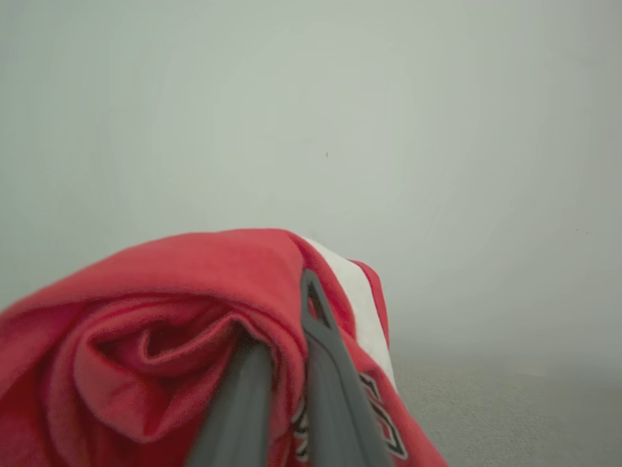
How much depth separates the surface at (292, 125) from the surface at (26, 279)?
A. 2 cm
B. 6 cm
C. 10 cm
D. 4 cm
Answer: C. 10 cm
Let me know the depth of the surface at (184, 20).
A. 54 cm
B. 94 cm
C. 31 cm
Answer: A. 54 cm
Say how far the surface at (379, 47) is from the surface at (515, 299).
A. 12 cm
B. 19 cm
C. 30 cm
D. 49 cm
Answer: D. 49 cm
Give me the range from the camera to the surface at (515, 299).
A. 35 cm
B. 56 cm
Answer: B. 56 cm
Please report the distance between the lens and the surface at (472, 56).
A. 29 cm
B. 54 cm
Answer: B. 54 cm
